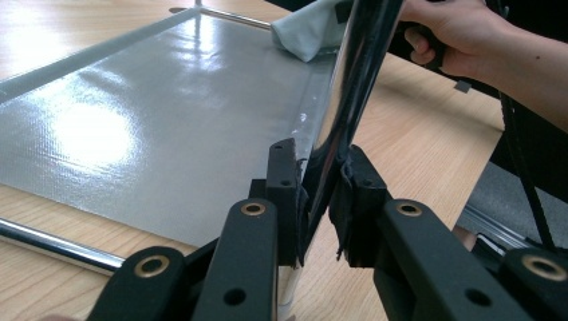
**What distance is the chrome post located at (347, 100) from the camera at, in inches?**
3.0

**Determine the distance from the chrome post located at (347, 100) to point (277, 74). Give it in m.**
0.307

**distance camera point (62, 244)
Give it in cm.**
15.0

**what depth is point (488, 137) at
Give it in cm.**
34.9

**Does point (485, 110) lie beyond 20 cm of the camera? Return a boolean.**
true

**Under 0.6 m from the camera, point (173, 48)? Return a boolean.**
true

